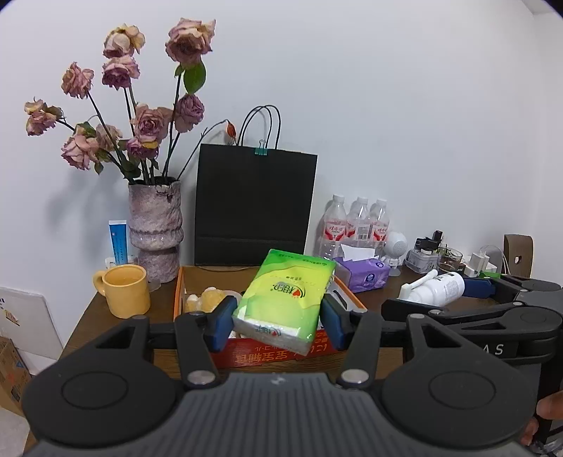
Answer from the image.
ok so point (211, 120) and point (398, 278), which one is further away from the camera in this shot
point (398, 278)
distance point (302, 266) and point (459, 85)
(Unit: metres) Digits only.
1.010
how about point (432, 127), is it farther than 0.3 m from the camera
Yes.
